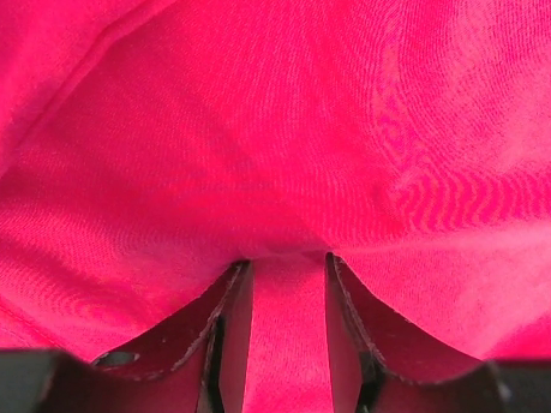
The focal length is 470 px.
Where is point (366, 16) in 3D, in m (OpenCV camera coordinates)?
(0.022, -0.045, 0.111)

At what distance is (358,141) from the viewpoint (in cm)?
13.0

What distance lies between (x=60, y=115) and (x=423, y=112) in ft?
0.31

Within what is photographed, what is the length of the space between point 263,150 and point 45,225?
0.07 metres

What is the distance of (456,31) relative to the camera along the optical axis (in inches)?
4.41

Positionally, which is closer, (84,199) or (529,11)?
(529,11)

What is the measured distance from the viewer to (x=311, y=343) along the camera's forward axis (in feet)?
0.58

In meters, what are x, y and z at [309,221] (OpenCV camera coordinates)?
(0.010, 0.005, 0.144)

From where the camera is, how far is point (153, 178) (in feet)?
0.43

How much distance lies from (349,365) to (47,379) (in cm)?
6.7

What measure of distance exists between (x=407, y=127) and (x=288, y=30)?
0.04 m

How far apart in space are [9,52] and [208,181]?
56mm

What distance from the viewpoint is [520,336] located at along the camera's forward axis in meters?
0.19

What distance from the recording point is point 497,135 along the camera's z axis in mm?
127

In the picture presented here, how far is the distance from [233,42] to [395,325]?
0.239 feet

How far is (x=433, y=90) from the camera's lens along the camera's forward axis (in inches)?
4.78

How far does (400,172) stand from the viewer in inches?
5.28

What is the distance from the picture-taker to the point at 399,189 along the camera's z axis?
137 mm

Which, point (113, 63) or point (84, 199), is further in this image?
point (84, 199)

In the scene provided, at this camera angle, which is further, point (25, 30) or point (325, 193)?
point (325, 193)

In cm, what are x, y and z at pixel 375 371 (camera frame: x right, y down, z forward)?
(1.4, 2.4, 6.7)
